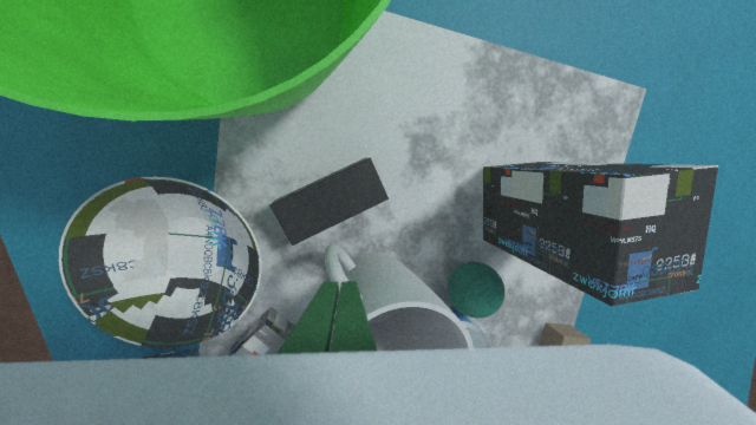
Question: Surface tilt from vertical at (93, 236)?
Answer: 37°

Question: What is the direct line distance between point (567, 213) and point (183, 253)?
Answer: 323 mm

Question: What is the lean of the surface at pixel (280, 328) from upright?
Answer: 1°

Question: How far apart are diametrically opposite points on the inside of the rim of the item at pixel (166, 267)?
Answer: 136 mm

